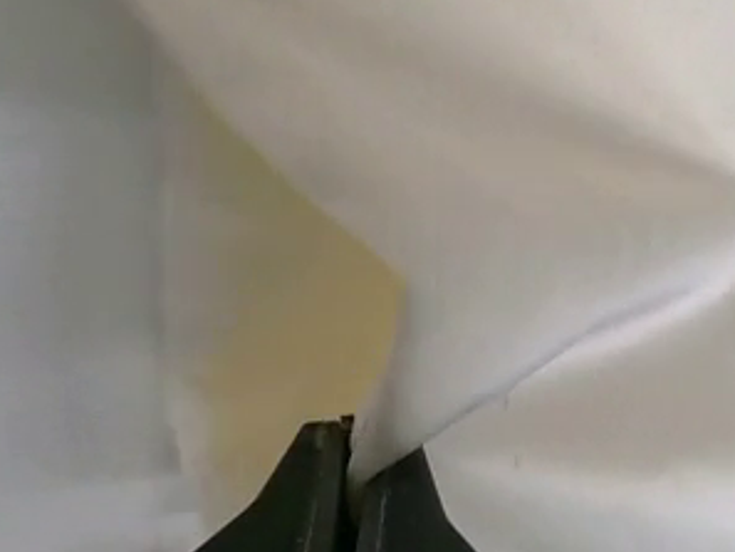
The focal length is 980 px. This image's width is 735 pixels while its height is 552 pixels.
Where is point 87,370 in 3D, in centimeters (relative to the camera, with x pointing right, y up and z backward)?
(-5.1, -1.7, -18.0)

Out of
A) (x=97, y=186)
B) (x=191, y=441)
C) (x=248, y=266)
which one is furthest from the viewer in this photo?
(x=191, y=441)

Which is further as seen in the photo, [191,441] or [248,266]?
[191,441]

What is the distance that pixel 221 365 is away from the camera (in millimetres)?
192

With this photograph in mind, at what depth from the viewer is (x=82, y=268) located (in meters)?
0.17

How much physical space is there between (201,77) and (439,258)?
0.184 ft

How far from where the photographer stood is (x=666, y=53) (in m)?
0.19

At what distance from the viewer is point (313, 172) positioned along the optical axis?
0.17 metres

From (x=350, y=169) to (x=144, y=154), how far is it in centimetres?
3.6

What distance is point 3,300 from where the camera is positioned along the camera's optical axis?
0.16 metres

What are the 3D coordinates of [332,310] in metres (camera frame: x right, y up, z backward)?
(-0.007, -0.007, -0.194)

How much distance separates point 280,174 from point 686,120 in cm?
8.9

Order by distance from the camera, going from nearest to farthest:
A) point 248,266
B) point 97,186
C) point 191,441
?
point 97,186 < point 248,266 < point 191,441

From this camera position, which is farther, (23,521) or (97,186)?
(23,521)

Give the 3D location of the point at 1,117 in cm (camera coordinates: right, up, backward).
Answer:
(-5.3, 2.3, -14.3)

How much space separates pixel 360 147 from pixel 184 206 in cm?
3.2

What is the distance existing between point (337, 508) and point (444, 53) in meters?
0.09

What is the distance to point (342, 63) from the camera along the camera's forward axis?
6.30 inches

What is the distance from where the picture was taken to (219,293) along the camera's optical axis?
0.18 m

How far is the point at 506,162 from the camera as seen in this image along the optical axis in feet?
0.60

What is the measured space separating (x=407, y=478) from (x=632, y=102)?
10.7 centimetres

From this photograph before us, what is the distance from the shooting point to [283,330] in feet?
0.63
